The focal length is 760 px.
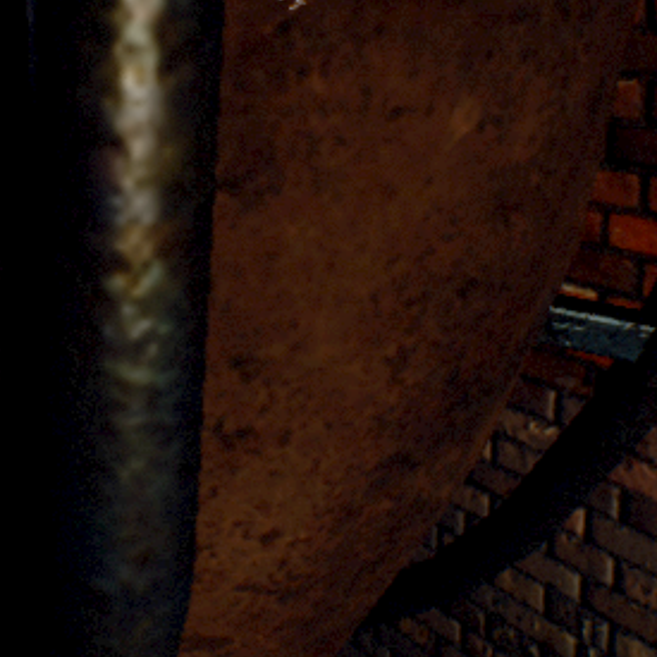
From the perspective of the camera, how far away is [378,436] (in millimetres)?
881

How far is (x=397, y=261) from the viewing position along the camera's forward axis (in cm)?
74

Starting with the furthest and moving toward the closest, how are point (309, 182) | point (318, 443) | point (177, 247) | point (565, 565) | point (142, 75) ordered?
point (565, 565) > point (318, 443) > point (309, 182) > point (177, 247) > point (142, 75)

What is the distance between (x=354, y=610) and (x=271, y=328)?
0.61 metres

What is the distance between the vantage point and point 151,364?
395 mm

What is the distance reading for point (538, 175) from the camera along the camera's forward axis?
0.79 m

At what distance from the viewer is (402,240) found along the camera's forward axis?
73 centimetres

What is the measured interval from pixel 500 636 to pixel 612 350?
4.23ft

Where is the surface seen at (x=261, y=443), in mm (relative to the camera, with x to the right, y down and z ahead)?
(-74, 114, 827)

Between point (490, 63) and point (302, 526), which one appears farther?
point (302, 526)

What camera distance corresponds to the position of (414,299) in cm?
77

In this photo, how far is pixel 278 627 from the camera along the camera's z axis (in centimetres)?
108

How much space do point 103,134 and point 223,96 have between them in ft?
0.98

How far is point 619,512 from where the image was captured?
1.99 m

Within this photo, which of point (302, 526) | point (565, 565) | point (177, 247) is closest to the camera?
point (177, 247)

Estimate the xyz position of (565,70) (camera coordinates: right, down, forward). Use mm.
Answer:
(221, -248, 745)

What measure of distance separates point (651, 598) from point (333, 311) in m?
1.57

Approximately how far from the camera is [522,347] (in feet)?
3.36

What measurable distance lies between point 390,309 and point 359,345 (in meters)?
0.05

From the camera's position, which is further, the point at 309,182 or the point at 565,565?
the point at 565,565

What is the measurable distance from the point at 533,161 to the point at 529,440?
1394mm

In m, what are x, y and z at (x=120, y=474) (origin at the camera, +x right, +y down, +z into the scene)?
(-0.11, 0.08, 0.42)

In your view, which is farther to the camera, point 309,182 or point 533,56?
point 533,56
